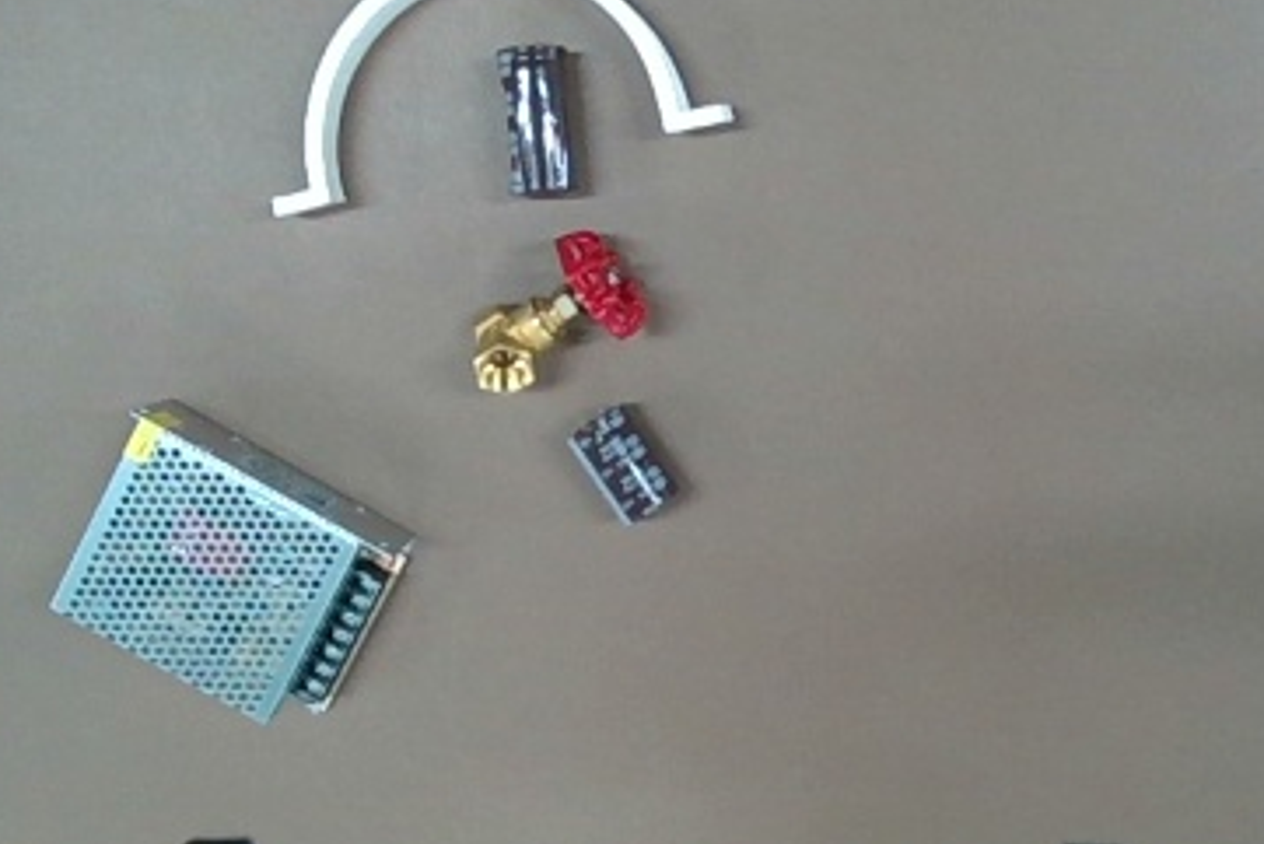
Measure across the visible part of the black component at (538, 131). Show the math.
Actual span ≈ 6.1 cm
Opposite edges: (531, 48), (544, 195)
Span in pixels = sqrt((544 - 531)^2 + (195 - 48)^2) = 148 px
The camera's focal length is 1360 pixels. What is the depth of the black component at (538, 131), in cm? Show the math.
Distance = focal length * actual span / span in pixels = 1360 * 6.1 / 148 = 56.1 cm
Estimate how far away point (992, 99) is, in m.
0.582
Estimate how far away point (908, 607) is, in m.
0.619
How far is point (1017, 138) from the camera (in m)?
0.584
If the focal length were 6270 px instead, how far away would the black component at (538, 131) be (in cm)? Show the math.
Distance = focal length * actual span / span in pixels = 6270 * 6.1 / 148 = 258.4 cm
